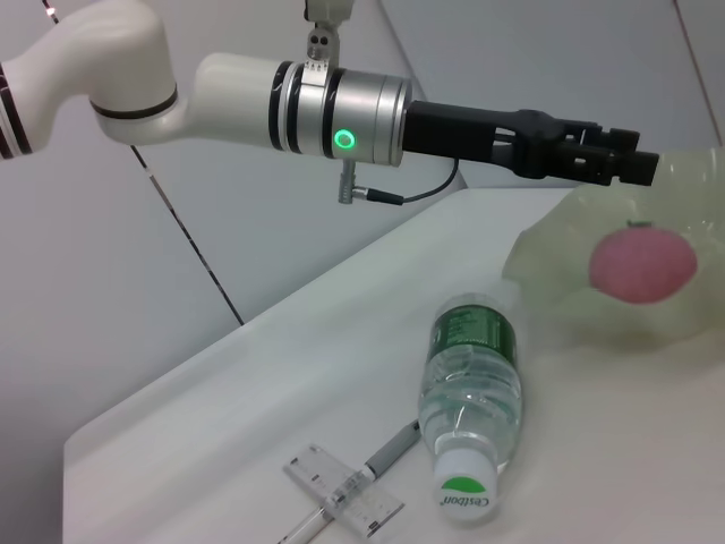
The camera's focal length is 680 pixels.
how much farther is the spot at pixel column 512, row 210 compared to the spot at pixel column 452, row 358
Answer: 14.4 in.
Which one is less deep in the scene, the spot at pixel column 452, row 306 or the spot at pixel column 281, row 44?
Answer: The spot at pixel column 452, row 306.
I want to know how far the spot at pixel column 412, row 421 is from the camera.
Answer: 18.8 in.
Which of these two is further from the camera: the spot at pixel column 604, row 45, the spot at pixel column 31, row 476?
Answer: The spot at pixel column 31, row 476.
